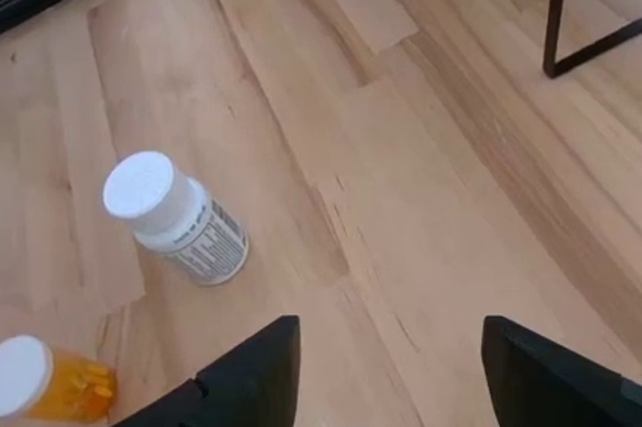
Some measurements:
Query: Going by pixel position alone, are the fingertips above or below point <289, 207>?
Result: Below.
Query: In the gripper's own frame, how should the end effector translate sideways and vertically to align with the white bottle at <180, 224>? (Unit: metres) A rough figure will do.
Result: 0.11 to the left, 0.03 down
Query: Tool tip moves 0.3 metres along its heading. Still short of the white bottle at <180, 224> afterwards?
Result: No.
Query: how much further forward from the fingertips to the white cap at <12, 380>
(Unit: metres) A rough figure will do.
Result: 0.13
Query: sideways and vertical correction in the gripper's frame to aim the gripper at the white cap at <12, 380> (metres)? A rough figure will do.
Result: 0.20 to the left, 0.11 down
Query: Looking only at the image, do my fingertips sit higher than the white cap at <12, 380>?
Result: Yes.
